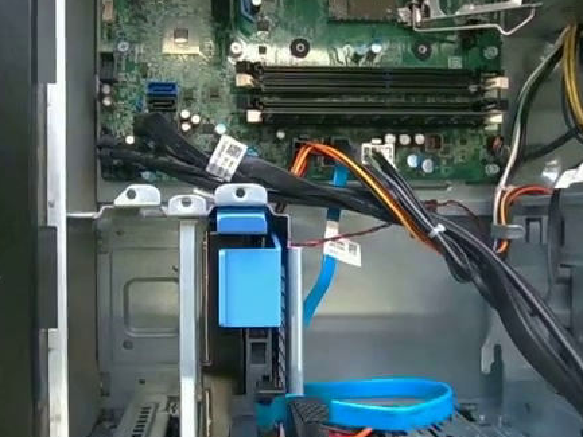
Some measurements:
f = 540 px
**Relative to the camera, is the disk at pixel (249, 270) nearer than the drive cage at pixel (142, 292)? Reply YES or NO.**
YES.

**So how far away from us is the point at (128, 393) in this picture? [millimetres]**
Approx. 318 millimetres.

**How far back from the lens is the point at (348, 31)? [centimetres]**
Approx. 32.6 centimetres.

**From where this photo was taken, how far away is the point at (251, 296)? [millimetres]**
Approx. 174 millimetres.

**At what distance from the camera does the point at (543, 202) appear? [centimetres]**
Approx. 29.0 centimetres.

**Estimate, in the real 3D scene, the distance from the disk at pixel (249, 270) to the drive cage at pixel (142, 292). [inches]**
Approx. 6.7 inches.

